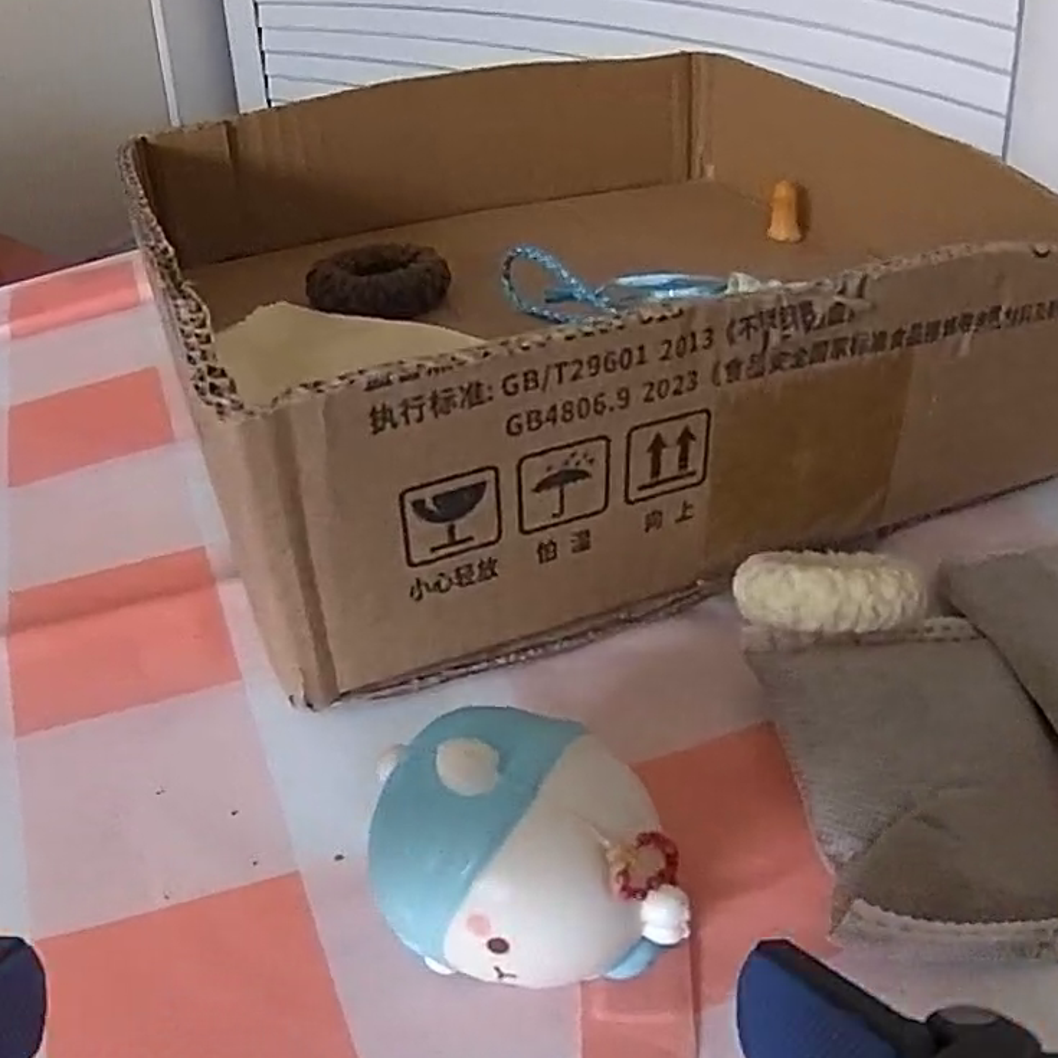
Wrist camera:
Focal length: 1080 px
> Relative to the brown scrunchie, is the round blue-and-white plush toy farther from or closer to the camera?
closer
> Check this for me: is the round blue-and-white plush toy wider than 0.9 in?
yes
> Across the image, toward the brown scrunchie, which way does the cardboard box at pixel (x=550, y=484) need to go? Left or right?
left
> What depth direction, closer to the camera or farther from it, takes the brown scrunchie to the cardboard box at pixel (x=550, y=484)?
closer
> With the round blue-and-white plush toy as the fixed target, is the cardboard box at pixel (x=550, y=484) moved down or up in the image?
down
> Picture-wise, does getting the brown scrunchie to the round blue-and-white plush toy require moving it down or up?
down
